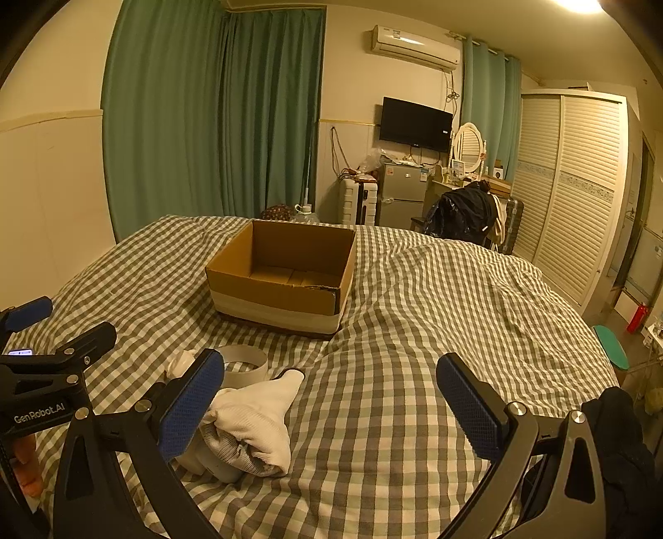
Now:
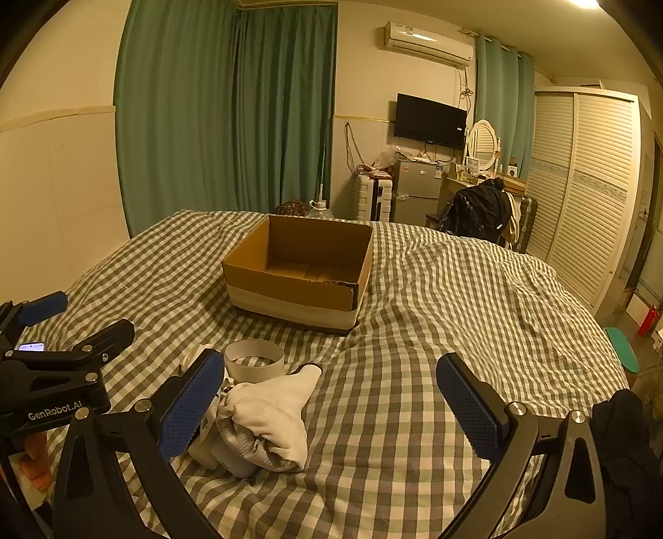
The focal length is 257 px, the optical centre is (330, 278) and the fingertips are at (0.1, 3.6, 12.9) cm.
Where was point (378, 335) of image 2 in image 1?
[361, 339]
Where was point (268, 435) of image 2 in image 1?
[251, 440]
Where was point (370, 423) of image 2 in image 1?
[352, 427]
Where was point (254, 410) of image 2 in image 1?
[236, 415]
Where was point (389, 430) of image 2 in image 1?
[371, 434]
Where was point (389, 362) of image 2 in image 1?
[371, 366]
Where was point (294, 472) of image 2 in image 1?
[278, 477]
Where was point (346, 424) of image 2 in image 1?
[329, 429]
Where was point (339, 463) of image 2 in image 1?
[322, 467]
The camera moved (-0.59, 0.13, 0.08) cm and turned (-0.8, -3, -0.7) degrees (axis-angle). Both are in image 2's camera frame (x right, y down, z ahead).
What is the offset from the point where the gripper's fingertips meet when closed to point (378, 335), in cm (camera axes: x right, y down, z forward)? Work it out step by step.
In image 1: (361, 339)
Lens distortion: small
Without the rotation = (361, 339) rotated by (0.8, 3, 0.7) degrees = (374, 336)
Shift in x = 374 - 378 = -4 px, too small to triangulate
Depth by eye ~ 31.7 cm
Right of the camera ~ 6.1 cm
Down from the camera ~ 7.2 cm
From the fingertips = (right, down, depth) - fingertips = (6.1, 7.2, 31.7) - (0.1, 3.6, 12.9) = (6.0, 3.6, 18.8) cm
Would closing now pinch that exact spot? no
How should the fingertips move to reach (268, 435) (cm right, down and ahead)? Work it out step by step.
In image 1: (251, 440)
Lens distortion: too large to triangulate
Depth by eye ~ 14.5 cm
Right of the camera ~ -4.2 cm
Down from the camera ~ 10.5 cm
From the fingertips = (right, down, depth) - fingertips = (-4.2, 10.5, 14.5) - (0.1, 3.6, 12.9) = (-4.3, 6.9, 1.6) cm
Would closing now pinch that exact spot? no
